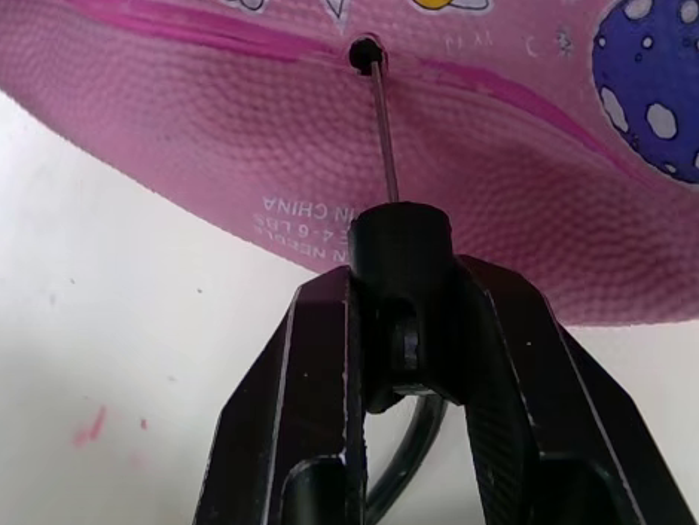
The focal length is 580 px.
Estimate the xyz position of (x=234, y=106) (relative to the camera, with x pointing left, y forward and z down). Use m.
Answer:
(0.022, 0.108, -0.029)

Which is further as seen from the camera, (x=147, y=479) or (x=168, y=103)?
(x=147, y=479)

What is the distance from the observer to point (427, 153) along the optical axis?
0.107 m

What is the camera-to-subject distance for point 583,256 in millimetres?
100

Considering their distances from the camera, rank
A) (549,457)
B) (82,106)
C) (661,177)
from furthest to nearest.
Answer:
(82,106) → (661,177) → (549,457)

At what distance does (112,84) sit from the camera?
0.113 meters

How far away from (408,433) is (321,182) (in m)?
0.090

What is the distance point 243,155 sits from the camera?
0.112 m

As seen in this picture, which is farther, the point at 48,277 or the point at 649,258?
the point at 48,277

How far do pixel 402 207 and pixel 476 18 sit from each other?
3.6 cm

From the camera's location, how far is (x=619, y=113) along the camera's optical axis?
85 mm

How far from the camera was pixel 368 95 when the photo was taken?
0.350 feet

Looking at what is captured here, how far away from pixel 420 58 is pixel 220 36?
36mm

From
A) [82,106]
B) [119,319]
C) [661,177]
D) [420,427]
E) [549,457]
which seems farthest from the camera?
[119,319]

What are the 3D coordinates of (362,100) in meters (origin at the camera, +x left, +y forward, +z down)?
(-0.002, 0.107, -0.030)

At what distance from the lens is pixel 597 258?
0.325ft

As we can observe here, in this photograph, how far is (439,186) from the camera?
0.357ft

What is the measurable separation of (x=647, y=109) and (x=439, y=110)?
3.5 centimetres

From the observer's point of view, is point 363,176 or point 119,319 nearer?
point 363,176

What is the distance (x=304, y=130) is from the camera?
0.109 meters

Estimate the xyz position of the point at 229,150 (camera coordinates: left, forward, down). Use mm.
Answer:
(23, 112, -21)

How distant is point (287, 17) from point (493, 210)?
0.051 meters

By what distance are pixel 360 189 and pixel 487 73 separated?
3.1 cm
